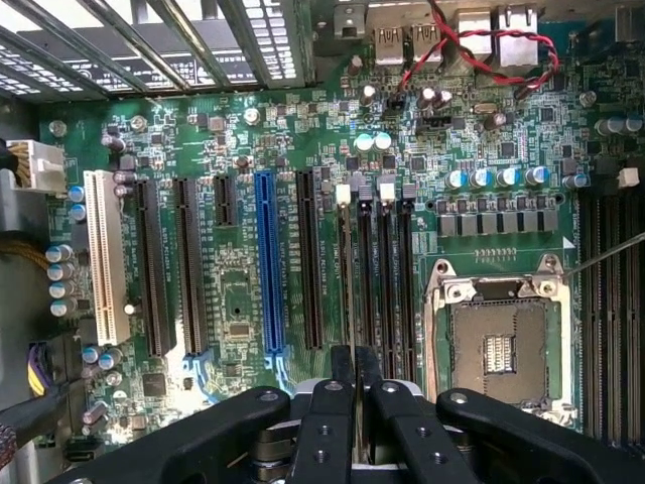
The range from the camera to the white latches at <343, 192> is 19 cm.
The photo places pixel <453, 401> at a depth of 10 cm.
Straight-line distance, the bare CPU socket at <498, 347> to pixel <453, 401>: 12 cm.
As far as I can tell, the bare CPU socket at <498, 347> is 21 cm from the camera.
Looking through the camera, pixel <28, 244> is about 20 cm away.
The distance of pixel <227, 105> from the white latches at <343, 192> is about 8 cm.
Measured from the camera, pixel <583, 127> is 20 cm away.
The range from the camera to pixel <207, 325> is 21 cm.
